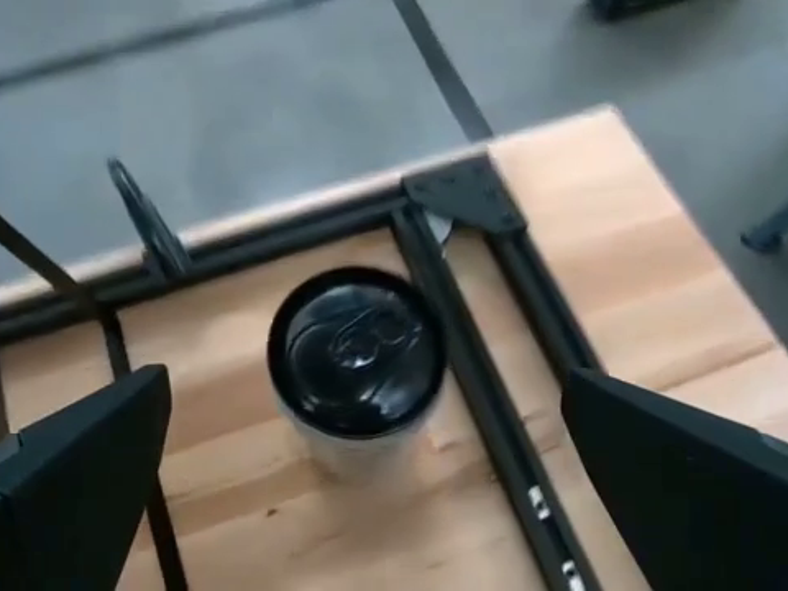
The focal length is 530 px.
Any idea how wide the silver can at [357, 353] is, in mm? Around 54 millimeters
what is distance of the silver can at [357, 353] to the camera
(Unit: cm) Around 16.3 centimeters
